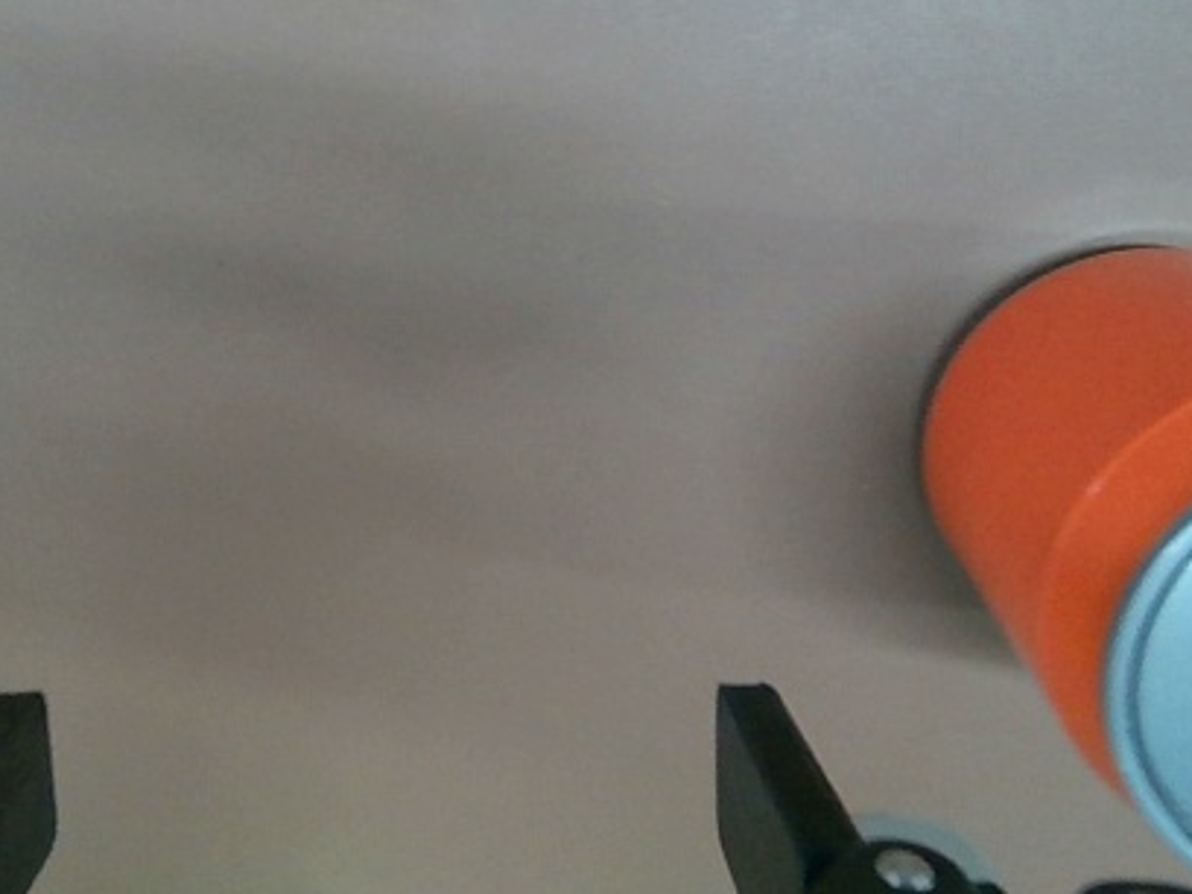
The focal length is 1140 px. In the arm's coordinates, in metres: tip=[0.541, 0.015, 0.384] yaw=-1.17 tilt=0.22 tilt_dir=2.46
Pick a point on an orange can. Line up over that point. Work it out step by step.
Orange can: at (1158, 433)
Spot straight below the gripper: (587, 240)
Error right in the image ≈ 0.191 m
Error up in the image ≈ -0.029 m
Image right, in the arm's axes = (cos(yaw), sin(yaw)) = (cos(-1.17), sin(-1.17)) = (0.390, -0.921)
Image up, in the arm's axes = (-sin(yaw), cos(yaw)) = (0.921, 0.390)
Move = error right · image right + error up · image up = 0.191 · (0.390, -0.921) + (-0.029) · (0.921, 0.390) = (0.048, -0.187) m
Target = tip + move = (0.541, 0.015) + (0.048, -0.187) = (0.589, -0.172) m
Length of the move = √(0.048² + (-0.187)²) = 0.193 m
Already lined up (within 0.02 m)? 0.193 ≥ 0.02, so no
